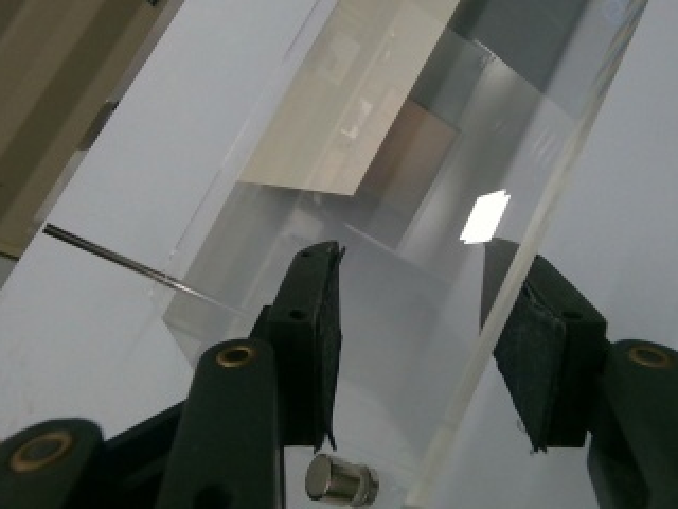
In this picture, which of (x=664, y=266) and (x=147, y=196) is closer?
(x=664, y=266)

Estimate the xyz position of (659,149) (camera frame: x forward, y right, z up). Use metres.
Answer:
(0.150, 0.110, 0.036)

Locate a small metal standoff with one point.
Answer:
(342, 480)

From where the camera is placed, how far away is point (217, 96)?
1.118ft

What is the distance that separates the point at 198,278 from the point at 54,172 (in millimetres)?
1271

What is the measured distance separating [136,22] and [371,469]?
1522mm

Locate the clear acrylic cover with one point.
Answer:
(429, 181)

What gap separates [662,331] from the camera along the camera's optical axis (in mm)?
129

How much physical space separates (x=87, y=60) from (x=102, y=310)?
1.247m

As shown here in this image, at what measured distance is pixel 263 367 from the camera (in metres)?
0.069

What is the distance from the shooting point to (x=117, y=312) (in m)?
0.302

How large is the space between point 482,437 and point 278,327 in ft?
0.338

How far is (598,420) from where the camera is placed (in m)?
0.070

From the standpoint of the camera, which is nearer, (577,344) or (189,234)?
(577,344)

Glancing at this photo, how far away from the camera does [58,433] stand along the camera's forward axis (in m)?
0.060

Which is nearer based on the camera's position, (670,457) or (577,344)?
(670,457)

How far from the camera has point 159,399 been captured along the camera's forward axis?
0.808ft

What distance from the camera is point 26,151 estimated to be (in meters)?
1.247

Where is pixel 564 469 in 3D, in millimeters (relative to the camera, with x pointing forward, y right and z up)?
(129, 66, -63)
